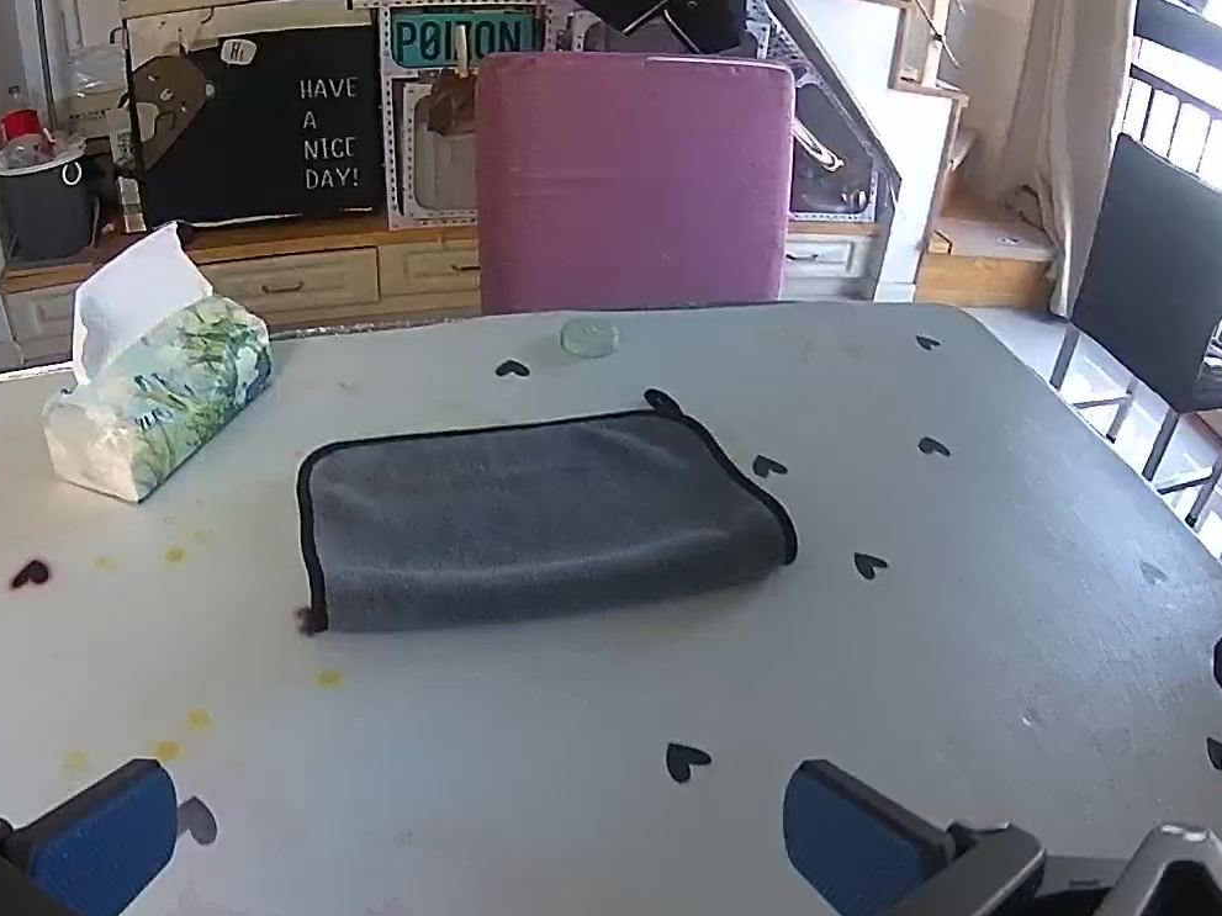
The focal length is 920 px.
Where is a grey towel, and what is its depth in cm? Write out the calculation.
Location: (533, 519)
Edges: (303, 554), (754, 480)
Span in the image = √((754 − 303)² + (554 − 480)²) = 457 px
True span ≈ 30.2 cm
Depth = focal length × true span / span in the image = 920 × 30.2 / 457 = 60.8 cm
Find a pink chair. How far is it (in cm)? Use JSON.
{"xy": [638, 186], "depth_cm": 193.7}
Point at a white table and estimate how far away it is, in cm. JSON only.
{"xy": [607, 741], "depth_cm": 47.0}
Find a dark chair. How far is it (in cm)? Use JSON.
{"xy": [1162, 322], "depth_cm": 145.5}
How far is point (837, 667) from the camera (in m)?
0.51
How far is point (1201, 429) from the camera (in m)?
2.04
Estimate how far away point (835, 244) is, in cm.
240.4
